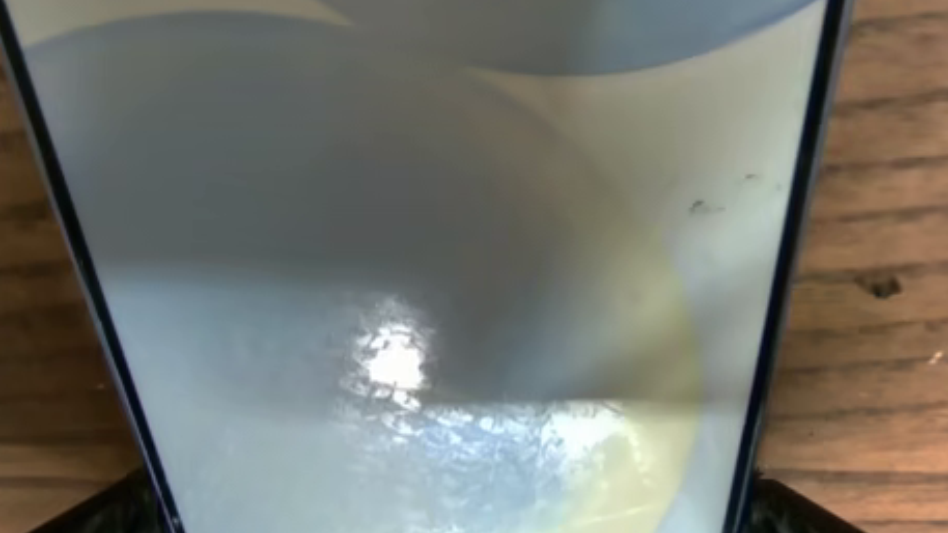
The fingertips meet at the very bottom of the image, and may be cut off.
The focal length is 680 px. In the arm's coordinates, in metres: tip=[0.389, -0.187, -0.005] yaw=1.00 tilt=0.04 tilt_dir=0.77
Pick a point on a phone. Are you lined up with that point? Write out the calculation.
Phone: pixel (428, 119)
Where the gripper would land: (454, 507)
Error right in the image ≈ -0.003 m
Error up in the image ≈ 0.056 m
Image right, in the arm's axes = (cos(yaw), sin(yaw)) = (cos(1.00), sin(1.00)) = (0.540, 0.841)
Image up, in the arm's axes = (-sin(yaw), cos(yaw)) = (-0.841, 0.540)
Move = error right × image right + error up × image up = -0.003 × (0.540, 0.841) + 0.056 × (-0.841, 0.540) = (-0.049, 0.028) m
Target = tip + move = (0.389, -0.187) + (-0.049, 0.028) = (0.340, -0.159) m
Length of the move = √((-0.049)² + 0.028²) = 0.056 m
Lined up (within 0.02 m)? 0.056 ≥ 0.02, so no
